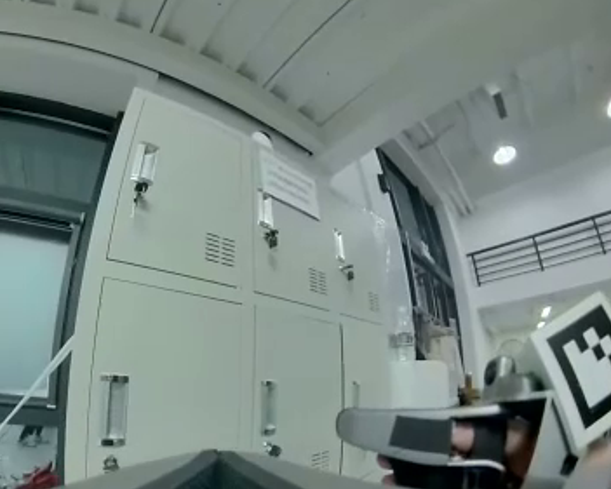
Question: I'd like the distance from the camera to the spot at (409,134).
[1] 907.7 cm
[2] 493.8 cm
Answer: [2] 493.8 cm

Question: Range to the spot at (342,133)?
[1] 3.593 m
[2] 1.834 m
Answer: [2] 1.834 m

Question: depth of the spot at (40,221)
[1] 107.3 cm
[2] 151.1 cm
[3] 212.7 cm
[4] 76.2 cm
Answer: [4] 76.2 cm

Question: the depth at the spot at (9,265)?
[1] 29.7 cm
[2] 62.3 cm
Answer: [2] 62.3 cm

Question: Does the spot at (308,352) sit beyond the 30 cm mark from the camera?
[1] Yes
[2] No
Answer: [1] Yes

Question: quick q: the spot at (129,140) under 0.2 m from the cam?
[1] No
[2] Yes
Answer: [1] No

